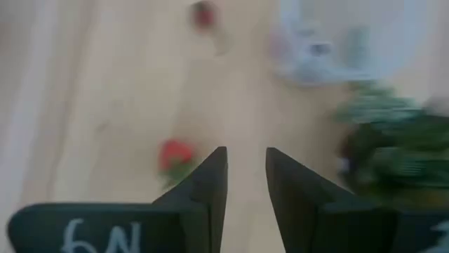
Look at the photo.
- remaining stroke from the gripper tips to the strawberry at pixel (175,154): 9.8 centimeters
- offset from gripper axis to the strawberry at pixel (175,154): 5.7 centimeters left; 4.6 centimeters down
